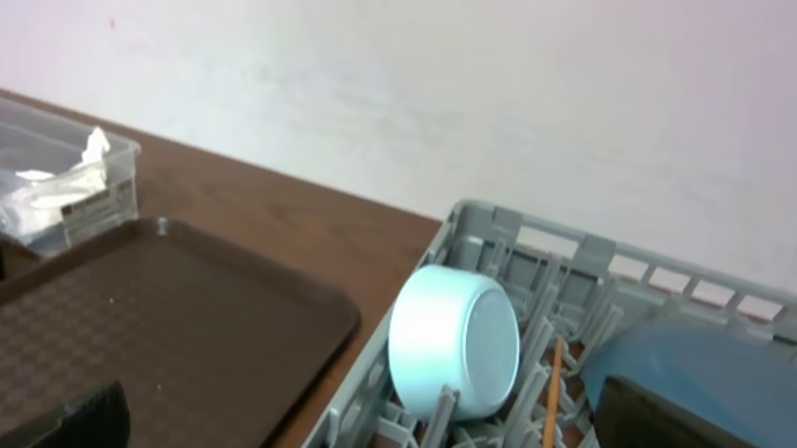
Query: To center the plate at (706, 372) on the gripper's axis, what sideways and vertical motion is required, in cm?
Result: right by 22.0, then down by 12.2
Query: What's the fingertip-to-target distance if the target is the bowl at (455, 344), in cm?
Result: 20.8
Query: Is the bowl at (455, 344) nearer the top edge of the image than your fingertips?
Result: yes
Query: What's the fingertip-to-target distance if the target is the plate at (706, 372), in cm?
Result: 29.9
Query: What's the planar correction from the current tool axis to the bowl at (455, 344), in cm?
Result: right by 5.7, then down by 10.5
